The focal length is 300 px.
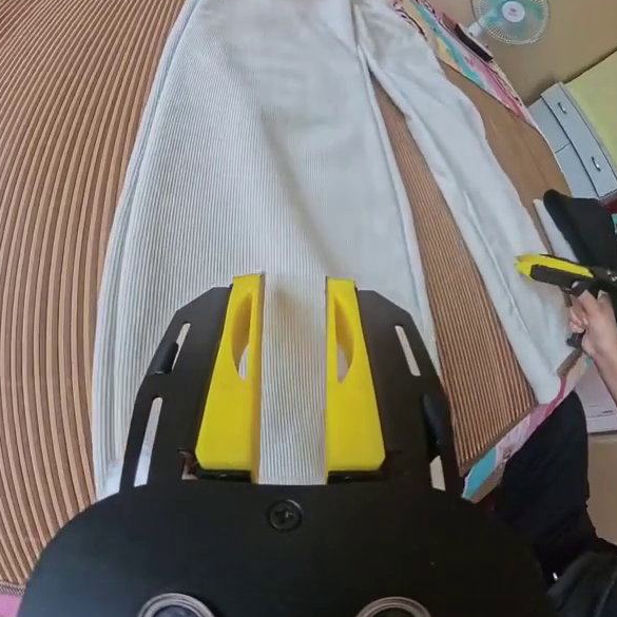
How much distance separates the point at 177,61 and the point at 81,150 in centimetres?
12.5

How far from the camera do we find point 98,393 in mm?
139

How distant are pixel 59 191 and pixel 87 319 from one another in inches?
3.85

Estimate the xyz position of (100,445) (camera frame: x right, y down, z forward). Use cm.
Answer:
(-11.4, 7.9, 13.2)

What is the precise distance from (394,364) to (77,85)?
0.327m

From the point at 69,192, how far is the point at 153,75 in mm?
146

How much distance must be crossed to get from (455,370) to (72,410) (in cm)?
29.8

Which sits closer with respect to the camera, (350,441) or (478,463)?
(350,441)

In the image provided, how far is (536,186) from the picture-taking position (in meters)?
0.601

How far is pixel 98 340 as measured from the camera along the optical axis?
0.146m

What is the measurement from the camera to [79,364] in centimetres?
14.2

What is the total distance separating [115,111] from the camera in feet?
0.596

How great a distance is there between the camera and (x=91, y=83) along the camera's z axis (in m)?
0.173

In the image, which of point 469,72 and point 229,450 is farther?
point 469,72

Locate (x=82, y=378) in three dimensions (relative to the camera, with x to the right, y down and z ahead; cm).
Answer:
(-13.1, 4.3, 14.2)

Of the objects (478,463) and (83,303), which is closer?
(83,303)

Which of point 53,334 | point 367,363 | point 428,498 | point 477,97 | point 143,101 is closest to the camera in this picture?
point 428,498

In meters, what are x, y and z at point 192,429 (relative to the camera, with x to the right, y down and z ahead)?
(-0.029, 0.031, 0.068)

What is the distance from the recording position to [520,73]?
118.0cm

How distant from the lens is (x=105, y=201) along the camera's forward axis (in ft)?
0.550

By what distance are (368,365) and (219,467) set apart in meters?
0.049

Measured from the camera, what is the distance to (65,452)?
0.124m

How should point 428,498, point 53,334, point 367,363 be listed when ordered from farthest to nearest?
point 53,334, point 367,363, point 428,498
